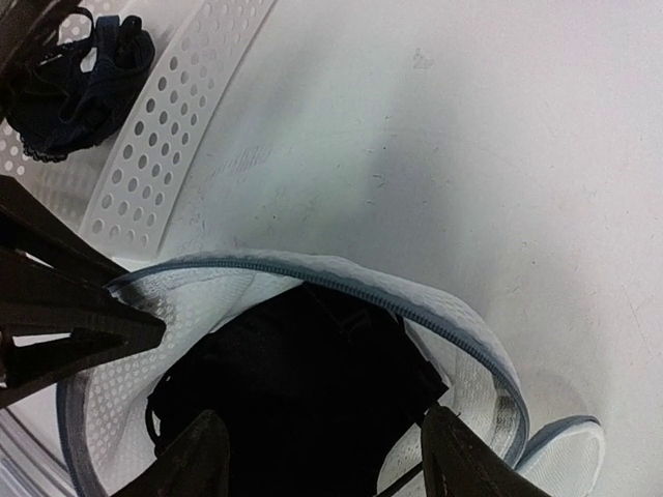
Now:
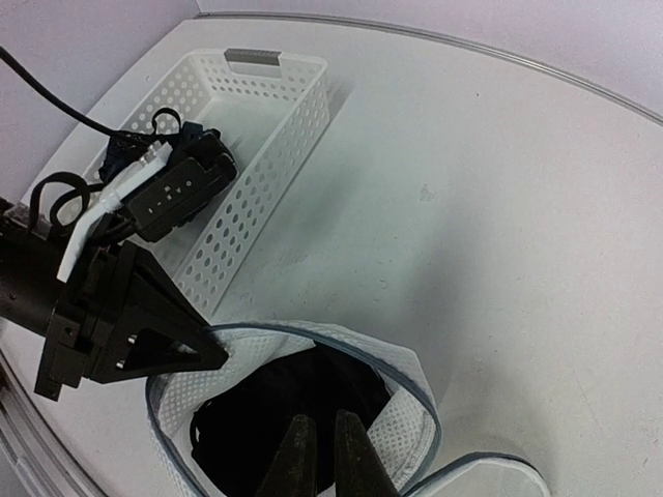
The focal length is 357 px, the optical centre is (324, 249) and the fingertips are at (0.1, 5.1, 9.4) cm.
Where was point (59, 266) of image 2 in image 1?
out of view
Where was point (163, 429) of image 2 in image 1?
[89, 453]
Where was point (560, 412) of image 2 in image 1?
[610, 337]
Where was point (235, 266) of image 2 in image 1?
[177, 182]
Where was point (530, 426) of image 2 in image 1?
[578, 355]
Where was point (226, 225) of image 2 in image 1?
[150, 128]
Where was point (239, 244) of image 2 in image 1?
[177, 153]
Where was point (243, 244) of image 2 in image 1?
[183, 152]
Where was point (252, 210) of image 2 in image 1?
[187, 104]
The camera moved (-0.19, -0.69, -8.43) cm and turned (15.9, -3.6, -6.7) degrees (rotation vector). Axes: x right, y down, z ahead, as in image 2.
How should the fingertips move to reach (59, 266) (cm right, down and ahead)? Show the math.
In image 1: out of view, so can't triangulate
Estimated depth: about 13.7 cm
Right of the camera: about -12.6 cm
Down from the camera: about 0.8 cm
Offset = (right, down, depth) - fingertips = (-12.6, 0.8, 13.7) - (0.1, 5.1, 9.4) = (-12.7, -4.3, 4.3) cm
If I closed now, would that point be between the fingertips? no
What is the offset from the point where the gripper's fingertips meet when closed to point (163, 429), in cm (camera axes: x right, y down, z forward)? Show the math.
In image 1: (89, 453)
Lens distortion: large, but it has little effect on this depth
Without the rotation = (89, 453) rotated by (-15.9, 3.6, 6.7) degrees = (42, 562)
Disparity in y = 562 - 429 = 133 px
Pixels from centre = 562 - 249 = 313 px
Depth = (focal length * move down - pixels from centre * move ahead) / disparity = (357 * (-0.69) - 313 * (-8.43)) / 133 = (-246.33 - (-2638.59)) / 133 = 2392.26 / 133 = 18.0 cm
Right of the camera: about -9.7 cm
Down from the camera: about 10.8 cm
Offset = (right, down, depth) - fingertips = (-9.7, 10.8, 18.0) - (0.1, 5.1, 9.4) = (-9.8, 5.7, 8.6) cm
If I closed now, would that point be between the fingertips? no
